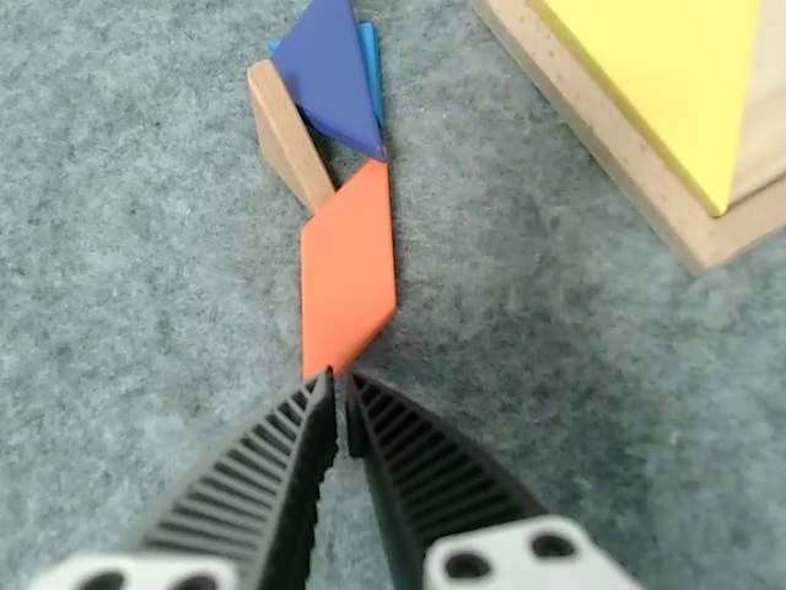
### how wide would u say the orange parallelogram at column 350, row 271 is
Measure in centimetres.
That'd be about 2.4 centimetres.

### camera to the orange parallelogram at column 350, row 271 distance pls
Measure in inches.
5.5 inches from the camera.

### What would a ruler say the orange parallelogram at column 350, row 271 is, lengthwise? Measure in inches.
around 1.9 inches

